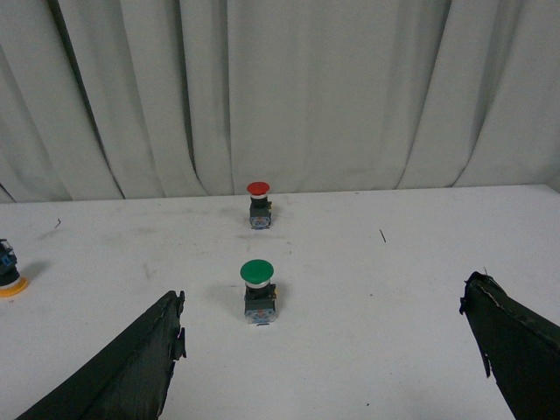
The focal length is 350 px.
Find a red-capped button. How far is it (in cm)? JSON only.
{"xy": [257, 188], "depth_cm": 57.5}
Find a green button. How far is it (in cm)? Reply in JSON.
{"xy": [257, 271], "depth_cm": 39.5}
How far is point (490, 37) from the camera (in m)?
0.556
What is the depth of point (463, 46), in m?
0.552
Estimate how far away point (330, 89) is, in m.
0.588
